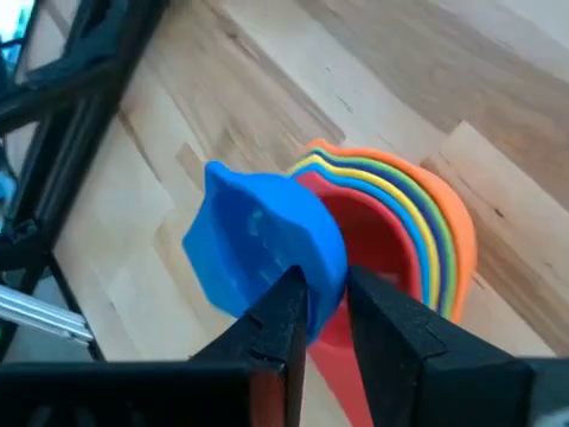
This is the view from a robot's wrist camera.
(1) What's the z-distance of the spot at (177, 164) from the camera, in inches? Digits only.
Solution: 11.4
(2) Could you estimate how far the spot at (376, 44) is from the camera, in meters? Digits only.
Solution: 0.195
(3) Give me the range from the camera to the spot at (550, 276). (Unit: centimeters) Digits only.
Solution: 15.8
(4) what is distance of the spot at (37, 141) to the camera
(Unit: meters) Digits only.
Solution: 0.372
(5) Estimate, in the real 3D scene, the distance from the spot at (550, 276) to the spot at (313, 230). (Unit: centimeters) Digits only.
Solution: 12.0
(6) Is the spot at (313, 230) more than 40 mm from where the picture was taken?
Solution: Yes.
